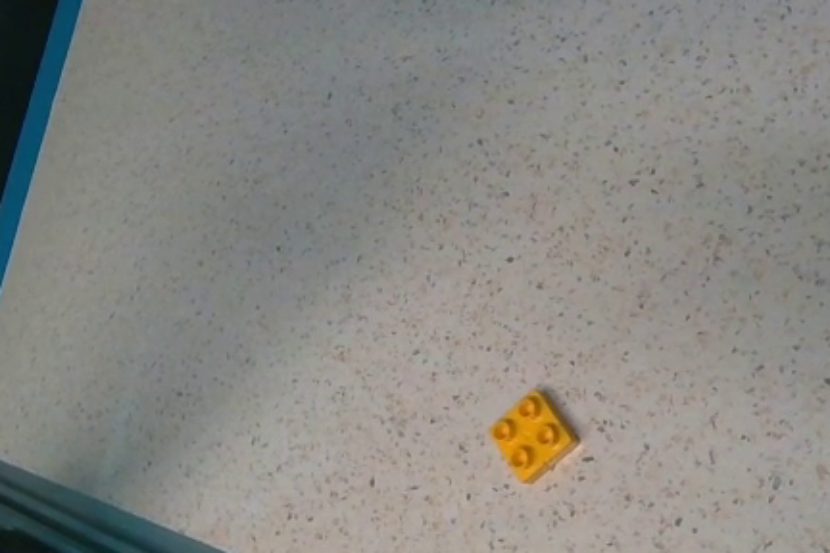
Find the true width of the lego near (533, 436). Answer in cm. 3.1
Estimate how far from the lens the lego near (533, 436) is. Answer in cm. 34.1
